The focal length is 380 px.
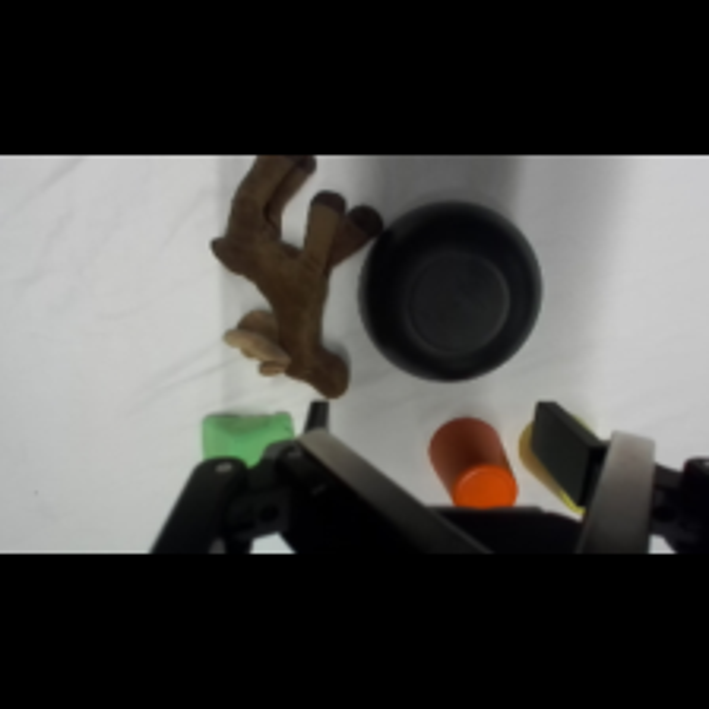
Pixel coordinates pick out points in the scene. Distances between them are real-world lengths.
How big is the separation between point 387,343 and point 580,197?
225 millimetres

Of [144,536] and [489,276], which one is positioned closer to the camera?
[489,276]

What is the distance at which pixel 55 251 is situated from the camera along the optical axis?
386 mm

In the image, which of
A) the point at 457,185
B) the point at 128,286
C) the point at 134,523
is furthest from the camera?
the point at 134,523

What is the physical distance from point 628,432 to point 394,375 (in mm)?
256

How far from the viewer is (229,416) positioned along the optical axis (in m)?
0.415

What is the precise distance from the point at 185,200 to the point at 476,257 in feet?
0.915

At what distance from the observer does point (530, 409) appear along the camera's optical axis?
406 mm

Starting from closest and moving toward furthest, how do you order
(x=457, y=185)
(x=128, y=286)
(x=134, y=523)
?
(x=457, y=185)
(x=128, y=286)
(x=134, y=523)

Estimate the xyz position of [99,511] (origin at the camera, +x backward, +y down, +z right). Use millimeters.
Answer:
(-455, 181, -305)

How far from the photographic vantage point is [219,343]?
40.2cm

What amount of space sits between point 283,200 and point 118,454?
0.337m

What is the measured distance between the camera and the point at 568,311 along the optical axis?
381mm

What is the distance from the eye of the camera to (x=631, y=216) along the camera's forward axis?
35.8 cm

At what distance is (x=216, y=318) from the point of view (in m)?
0.396

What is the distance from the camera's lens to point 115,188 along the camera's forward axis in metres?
0.370

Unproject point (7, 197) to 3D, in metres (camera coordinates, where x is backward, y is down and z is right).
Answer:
(-0.376, -0.159, -0.342)

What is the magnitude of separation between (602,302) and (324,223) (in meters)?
0.281

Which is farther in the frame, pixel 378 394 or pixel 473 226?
pixel 378 394

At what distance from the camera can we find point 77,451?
1.436 feet

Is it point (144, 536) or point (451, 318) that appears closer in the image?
point (451, 318)

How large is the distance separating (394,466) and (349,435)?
6.2 centimetres

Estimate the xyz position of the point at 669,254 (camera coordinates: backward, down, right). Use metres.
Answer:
(-0.364, -0.100, 0.299)
